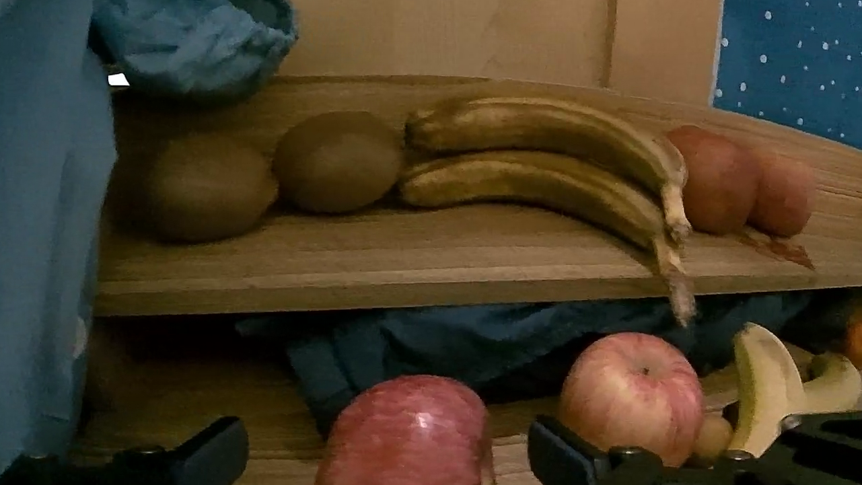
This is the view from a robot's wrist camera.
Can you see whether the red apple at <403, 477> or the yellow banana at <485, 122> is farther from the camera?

the yellow banana

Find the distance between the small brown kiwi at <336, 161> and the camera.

approx. 0.225 meters

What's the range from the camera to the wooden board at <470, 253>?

approx. 0.219 meters

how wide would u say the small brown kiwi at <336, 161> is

approx. 0.061 meters

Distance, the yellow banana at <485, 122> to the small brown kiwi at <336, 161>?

approx. 0.076 meters

